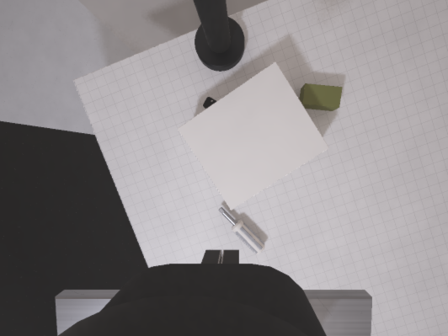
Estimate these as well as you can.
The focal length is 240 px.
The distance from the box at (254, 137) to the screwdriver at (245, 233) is 182 mm.
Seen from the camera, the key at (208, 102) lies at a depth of 462 mm.
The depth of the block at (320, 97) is 414 mm.
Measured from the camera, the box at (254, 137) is 381 mm away.
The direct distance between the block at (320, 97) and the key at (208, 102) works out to 200 mm.
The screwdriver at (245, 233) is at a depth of 443 mm.
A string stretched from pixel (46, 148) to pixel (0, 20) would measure 1000 mm.
